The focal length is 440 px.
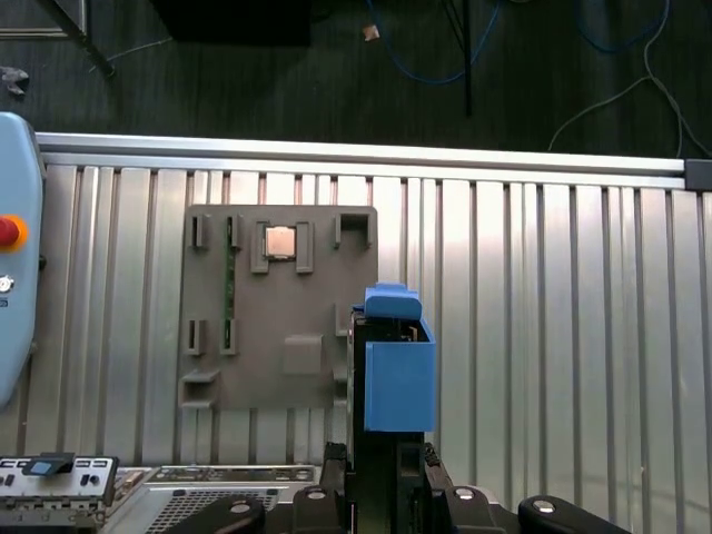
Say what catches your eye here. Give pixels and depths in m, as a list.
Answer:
- dark floor [279,90]: 1.311 m
- pale control box [13,313]: 0.421 m

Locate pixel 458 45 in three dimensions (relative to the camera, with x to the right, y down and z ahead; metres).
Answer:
(0.319, -0.705, 1.358)

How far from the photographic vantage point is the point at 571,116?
136.9 cm

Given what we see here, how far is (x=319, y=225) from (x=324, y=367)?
0.501 ft

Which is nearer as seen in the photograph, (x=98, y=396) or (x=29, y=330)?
(x=29, y=330)

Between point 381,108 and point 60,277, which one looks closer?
point 60,277

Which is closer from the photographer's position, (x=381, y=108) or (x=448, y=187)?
(x=448, y=187)

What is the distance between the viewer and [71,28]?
1112 mm

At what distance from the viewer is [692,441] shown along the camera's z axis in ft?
1.615

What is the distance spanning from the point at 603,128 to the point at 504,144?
1.091 ft

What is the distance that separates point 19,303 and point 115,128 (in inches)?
41.05

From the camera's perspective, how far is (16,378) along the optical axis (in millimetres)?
424

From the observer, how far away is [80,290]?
0.462m

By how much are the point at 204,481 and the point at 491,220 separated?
0.400 meters

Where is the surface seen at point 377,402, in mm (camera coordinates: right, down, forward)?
(6, 36, 122)

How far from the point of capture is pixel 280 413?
46.6 centimetres

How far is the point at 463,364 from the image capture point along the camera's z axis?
19.06 inches

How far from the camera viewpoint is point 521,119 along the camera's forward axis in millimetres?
1355
